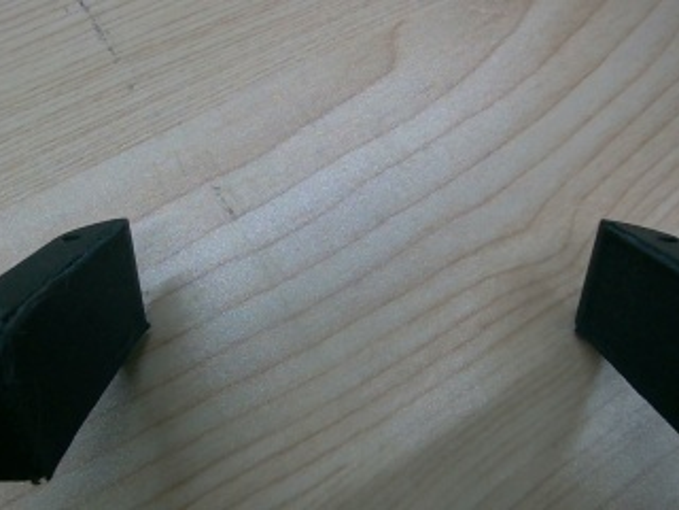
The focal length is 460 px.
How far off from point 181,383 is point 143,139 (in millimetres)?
64

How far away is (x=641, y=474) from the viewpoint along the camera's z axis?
0.303ft

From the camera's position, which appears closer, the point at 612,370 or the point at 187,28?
the point at 612,370

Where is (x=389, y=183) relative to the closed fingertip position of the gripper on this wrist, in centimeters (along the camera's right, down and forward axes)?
(1.0, -1.3, 0.8)

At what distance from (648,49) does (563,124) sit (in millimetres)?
41

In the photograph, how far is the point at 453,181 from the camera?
0.117 m

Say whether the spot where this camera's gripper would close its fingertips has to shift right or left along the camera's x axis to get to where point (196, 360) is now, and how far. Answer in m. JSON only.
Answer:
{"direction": "left", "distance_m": 0.033}

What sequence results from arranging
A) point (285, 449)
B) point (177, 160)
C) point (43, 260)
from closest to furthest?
point (43, 260)
point (285, 449)
point (177, 160)

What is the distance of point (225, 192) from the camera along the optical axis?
0.113 meters

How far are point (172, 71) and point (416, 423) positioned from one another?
0.364 ft

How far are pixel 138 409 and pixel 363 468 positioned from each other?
0.047 metres

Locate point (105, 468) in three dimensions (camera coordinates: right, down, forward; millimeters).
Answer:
(-46, 42, 90)

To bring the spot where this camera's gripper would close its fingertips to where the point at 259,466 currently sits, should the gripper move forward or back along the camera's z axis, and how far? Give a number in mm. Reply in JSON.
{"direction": "back", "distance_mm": 17}

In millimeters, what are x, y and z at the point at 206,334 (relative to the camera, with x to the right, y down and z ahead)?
(-29, 17, 100)

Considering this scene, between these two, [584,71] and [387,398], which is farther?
[584,71]

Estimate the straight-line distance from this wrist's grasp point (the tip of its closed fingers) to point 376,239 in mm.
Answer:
6

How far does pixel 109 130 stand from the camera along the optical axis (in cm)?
11.9

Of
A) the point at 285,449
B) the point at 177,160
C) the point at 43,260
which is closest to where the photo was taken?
the point at 43,260

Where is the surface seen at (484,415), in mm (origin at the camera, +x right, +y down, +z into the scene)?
(30, 33, 96)

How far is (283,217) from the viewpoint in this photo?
111mm

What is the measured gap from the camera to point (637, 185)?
4.65 inches

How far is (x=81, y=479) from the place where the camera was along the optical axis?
8.9 cm

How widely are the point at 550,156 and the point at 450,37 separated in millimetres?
46

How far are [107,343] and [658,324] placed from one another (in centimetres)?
8.9

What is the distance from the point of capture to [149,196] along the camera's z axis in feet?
0.368

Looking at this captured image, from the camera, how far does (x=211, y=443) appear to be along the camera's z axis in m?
0.092

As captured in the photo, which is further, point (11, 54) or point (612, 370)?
point (11, 54)
